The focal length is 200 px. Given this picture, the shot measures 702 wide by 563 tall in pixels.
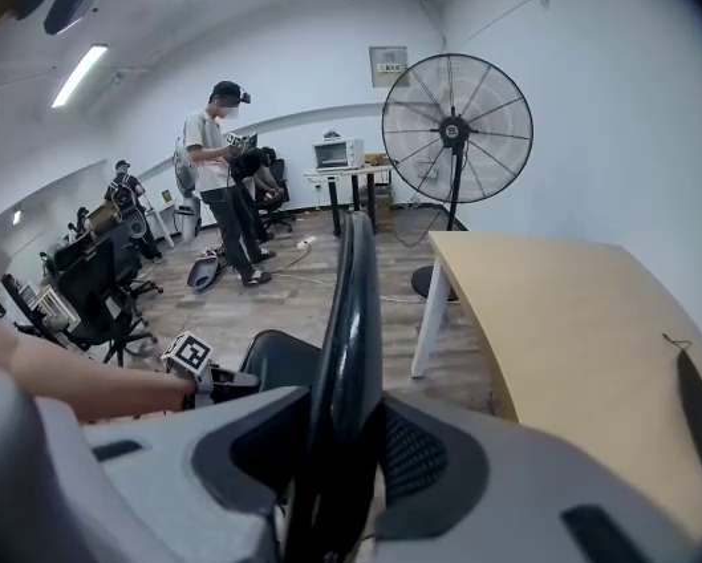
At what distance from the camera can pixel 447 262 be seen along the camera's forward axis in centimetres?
44.8

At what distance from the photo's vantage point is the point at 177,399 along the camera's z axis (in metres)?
0.267

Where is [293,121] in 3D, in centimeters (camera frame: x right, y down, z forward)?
(-78.4, -230.4, 240.7)

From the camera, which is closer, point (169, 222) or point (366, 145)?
point (366, 145)

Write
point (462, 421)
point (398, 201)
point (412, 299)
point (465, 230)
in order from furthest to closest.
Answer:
1. point (398, 201)
2. point (465, 230)
3. point (412, 299)
4. point (462, 421)

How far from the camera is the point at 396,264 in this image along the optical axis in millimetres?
1808

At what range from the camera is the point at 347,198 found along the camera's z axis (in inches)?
120.81

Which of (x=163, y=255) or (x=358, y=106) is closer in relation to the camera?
(x=358, y=106)

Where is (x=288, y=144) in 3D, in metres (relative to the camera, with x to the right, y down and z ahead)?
(-0.897, -2.050, 2.598)

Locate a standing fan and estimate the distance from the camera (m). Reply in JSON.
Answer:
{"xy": [455, 129], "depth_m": 0.810}

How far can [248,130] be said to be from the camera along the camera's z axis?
95.21 inches

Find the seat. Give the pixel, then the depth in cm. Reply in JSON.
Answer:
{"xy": [276, 357], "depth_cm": 45.0}

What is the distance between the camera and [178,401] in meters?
0.267

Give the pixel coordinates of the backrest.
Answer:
(352,341)

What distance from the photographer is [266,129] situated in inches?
96.03

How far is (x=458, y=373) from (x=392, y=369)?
37.0cm

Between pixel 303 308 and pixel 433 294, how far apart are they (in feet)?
3.441

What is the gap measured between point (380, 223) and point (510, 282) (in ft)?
7.640

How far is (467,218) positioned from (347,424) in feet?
8.529

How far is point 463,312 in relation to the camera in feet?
4.254
